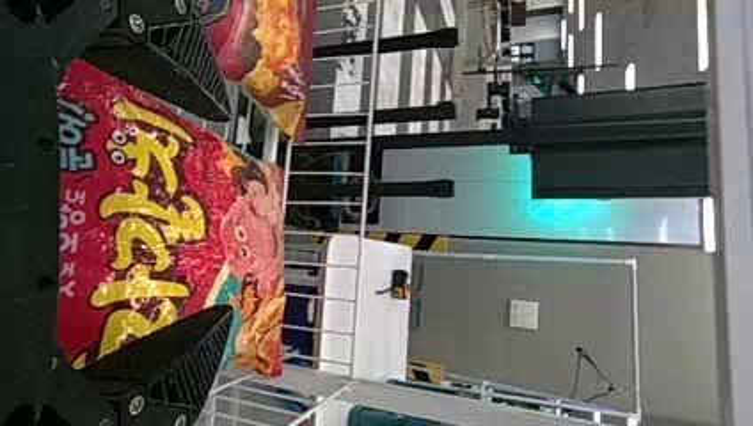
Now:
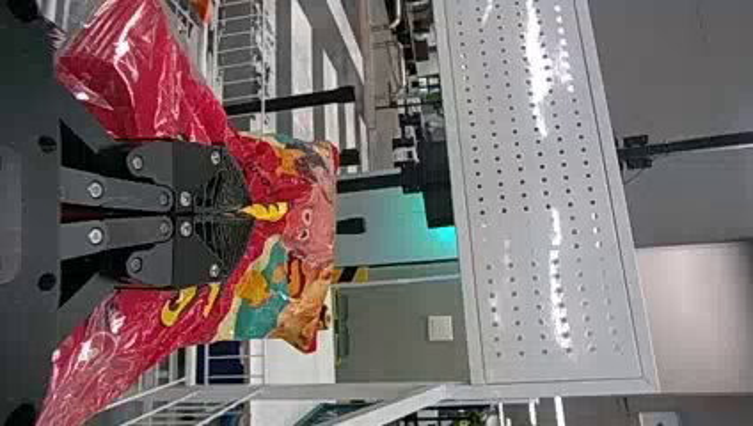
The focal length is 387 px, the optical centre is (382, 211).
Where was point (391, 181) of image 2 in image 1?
[497, 138]
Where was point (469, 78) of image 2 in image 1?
out of view
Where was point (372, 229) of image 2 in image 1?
[461, 194]
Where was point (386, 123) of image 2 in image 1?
[472, 90]
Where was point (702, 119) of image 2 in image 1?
out of view
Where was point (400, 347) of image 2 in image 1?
[475, 328]
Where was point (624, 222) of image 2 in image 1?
out of view
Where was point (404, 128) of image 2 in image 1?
[490, 98]
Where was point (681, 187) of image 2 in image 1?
out of view
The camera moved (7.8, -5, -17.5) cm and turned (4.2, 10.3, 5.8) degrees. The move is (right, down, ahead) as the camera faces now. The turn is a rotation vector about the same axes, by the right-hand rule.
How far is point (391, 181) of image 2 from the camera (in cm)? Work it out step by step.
Match in image 1: (497, 138)
Lens distortion: small
Without the rotation = (497, 138) rotated by (-4.2, -10.3, -5.8) degrees = (417, 162)
Shift in x = 417 - 391 = 26 px
Pixels from centre = 417 - 382 = 35 px
Depth = (focal length * move right - pixels from centre * move ahead) / shift = (387 * 7.8 - 35 * (-17.5)) / 26 = (3018.6 - (-612.5)) / 26 = 3631.1 / 26 = 139.7 cm
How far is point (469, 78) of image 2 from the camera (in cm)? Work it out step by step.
Match in image 1: out of view, so can't triangulate
Estimated depth ~ 49.9 cm
